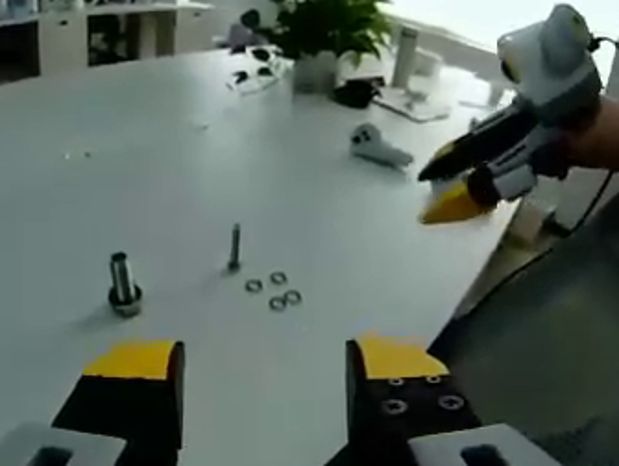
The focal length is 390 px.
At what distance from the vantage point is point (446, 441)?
0.223ft

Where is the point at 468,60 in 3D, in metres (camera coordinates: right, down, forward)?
(1.091, -1.089, 2.270)

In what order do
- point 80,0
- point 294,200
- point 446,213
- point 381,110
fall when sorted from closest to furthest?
1. point 446,213
2. point 294,200
3. point 381,110
4. point 80,0

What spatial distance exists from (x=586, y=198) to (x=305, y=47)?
2.13 metres

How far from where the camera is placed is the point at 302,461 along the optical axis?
27.0 centimetres

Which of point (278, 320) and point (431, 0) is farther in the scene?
point (431, 0)

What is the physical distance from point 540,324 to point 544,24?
0.791 ft

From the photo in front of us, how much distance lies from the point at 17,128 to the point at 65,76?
389 millimetres

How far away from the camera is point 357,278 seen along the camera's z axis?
0.45m

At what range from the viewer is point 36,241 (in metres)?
0.39

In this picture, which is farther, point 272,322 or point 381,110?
point 381,110

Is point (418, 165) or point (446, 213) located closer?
point (446, 213)

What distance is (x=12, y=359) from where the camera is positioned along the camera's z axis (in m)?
0.27

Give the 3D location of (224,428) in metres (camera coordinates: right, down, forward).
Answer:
(-0.062, 0.158, 0.281)

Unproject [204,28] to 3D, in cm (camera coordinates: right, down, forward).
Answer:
(-95.3, -188.1, 318.3)

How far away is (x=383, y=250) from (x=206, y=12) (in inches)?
135.13

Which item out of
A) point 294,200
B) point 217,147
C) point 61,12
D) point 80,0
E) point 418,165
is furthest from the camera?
point 80,0

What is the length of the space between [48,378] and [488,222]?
0.64 m

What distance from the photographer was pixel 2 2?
190.1 cm

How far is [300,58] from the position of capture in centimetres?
92.7

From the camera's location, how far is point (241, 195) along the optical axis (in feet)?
1.82

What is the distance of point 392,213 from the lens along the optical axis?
1.918ft

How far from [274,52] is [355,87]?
0.24 m
